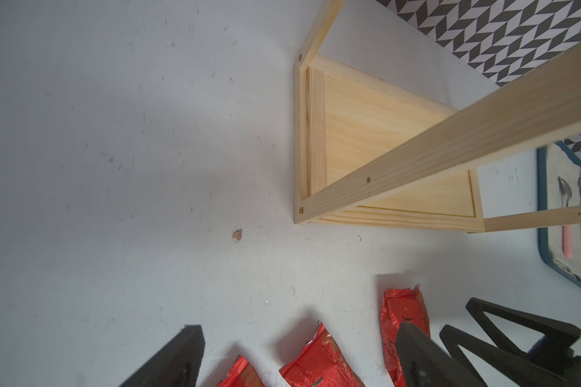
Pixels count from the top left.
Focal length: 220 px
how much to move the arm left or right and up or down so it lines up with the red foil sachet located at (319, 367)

right: 2.7 cm and down: 12.1 cm

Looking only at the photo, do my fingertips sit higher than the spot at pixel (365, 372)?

yes

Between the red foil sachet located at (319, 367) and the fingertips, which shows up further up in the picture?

the fingertips

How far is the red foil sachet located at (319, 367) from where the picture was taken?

19.6 cm

